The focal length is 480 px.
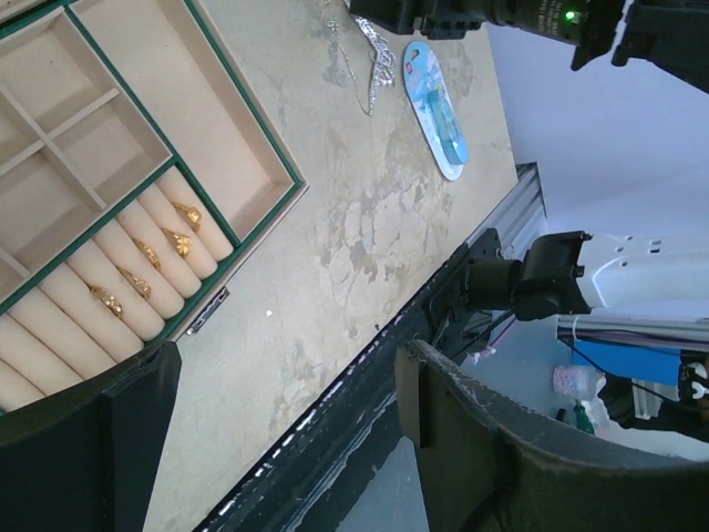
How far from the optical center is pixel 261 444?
0.38 metres

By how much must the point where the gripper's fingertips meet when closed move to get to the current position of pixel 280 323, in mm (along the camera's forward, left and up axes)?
(243, 42, -21)

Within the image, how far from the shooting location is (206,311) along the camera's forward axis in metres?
0.27

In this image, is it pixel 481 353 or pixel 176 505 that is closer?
pixel 176 505

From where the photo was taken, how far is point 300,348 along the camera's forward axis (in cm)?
40.7

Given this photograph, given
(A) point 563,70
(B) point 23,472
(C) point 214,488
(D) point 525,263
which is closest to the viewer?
(B) point 23,472

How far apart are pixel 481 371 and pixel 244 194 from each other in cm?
46.0

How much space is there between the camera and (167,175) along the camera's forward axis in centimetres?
25.3

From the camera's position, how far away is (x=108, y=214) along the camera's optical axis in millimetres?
227

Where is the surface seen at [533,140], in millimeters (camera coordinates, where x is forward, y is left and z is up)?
(783, -284, 201)

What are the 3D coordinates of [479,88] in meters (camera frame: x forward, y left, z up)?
(0.666, -0.169, 0.243)

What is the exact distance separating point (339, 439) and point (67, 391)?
0.37m

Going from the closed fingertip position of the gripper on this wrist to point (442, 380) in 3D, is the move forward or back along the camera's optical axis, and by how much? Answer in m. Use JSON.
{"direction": "back", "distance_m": 0.037}

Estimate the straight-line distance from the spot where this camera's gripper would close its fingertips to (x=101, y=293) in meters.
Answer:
0.13

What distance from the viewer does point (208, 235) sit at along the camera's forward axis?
0.894 feet

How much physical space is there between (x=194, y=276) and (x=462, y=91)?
0.49 metres

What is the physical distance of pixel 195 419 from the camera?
0.33 m

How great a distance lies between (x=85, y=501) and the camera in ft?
0.27

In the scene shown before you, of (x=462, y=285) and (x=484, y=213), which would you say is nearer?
(x=462, y=285)

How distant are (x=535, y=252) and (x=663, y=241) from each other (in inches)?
4.70

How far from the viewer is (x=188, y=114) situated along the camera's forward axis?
280 millimetres

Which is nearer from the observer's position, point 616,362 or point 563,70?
point 563,70

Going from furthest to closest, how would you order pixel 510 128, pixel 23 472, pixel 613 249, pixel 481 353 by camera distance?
pixel 510 128 → pixel 481 353 → pixel 613 249 → pixel 23 472

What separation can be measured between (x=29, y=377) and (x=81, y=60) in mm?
154

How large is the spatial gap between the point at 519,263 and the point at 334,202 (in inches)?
10.32

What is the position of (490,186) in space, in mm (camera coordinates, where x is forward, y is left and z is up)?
(691, -190, 112)

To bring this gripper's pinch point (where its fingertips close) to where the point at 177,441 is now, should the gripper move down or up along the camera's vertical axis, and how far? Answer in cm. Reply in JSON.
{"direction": "down", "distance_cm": 9.5}
